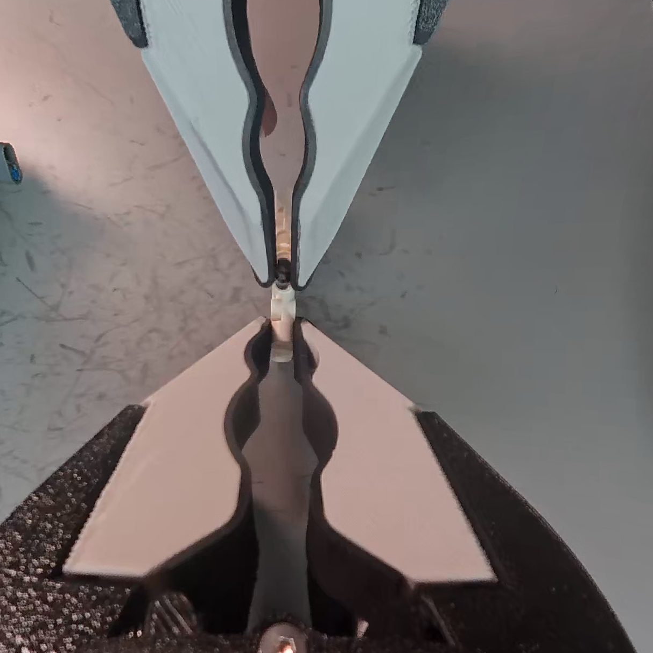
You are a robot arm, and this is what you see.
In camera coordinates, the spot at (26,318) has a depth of 15.3 cm.
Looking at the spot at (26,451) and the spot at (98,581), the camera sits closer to the spot at (98,581).
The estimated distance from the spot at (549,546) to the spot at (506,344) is 10.8 cm.
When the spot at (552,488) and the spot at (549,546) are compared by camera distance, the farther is the spot at (552,488).
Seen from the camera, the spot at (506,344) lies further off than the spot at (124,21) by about 7.0 cm.
